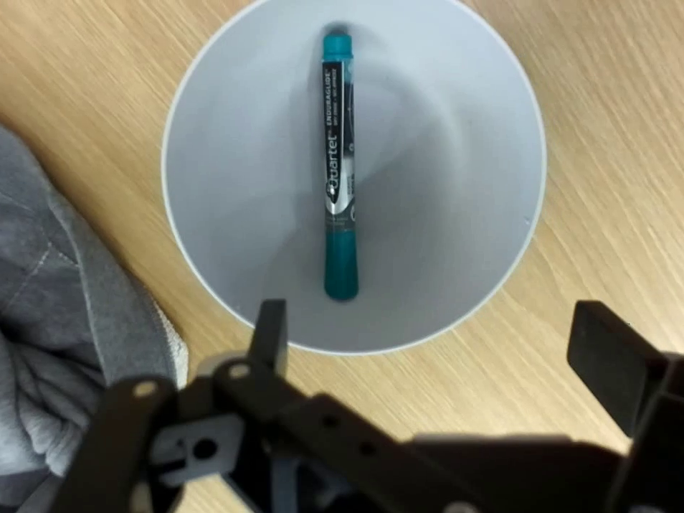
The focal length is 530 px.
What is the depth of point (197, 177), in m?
0.253
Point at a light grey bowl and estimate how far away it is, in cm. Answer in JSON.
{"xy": [238, 165], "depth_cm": 27.7}
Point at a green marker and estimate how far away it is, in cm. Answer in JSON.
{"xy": [340, 158], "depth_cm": 26.8}
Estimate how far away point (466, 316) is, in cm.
25.4
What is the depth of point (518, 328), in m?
0.325
